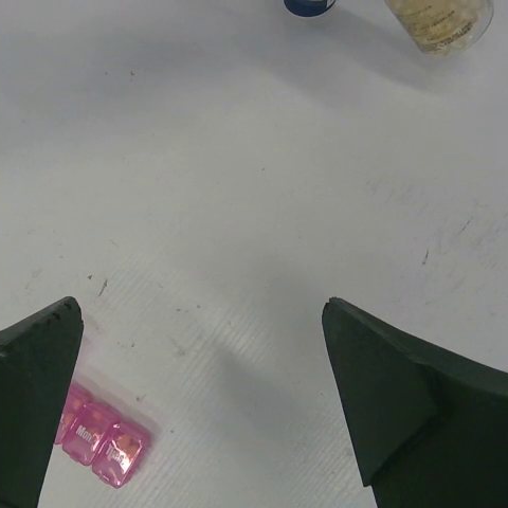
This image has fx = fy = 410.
- Work out how far the pink pill box at <97, 438> is from the camera's viewpoint. Reply in plain English.
- Estimated at 30.5 cm.
- What lateral offset separates the bottle at <443, 26> from the gripper's fingertips? Reply in plain English.
- Best guess: 17.2 cm right.
- The pink pill box at <97, 438> — left of the gripper or not?
- Yes
- Determine the axial distance between the fingertips and the bottle at <443, 26>. Reply in plain English.
- 23.4 cm or so.
